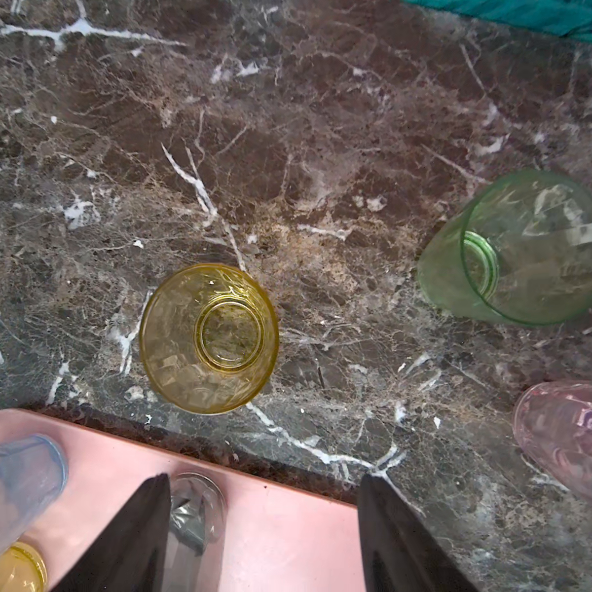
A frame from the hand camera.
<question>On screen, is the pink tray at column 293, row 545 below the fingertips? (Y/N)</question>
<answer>Y</answer>
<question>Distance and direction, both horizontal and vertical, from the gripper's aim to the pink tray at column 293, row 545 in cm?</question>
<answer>2.8 to the right / 19.7 down</answer>
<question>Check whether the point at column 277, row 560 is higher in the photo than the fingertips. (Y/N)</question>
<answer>N</answer>
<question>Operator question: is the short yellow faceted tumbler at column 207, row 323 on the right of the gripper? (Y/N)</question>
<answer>N</answer>
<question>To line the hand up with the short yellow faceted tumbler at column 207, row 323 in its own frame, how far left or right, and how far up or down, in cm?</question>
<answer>4.3 to the left / 5.5 down</answer>
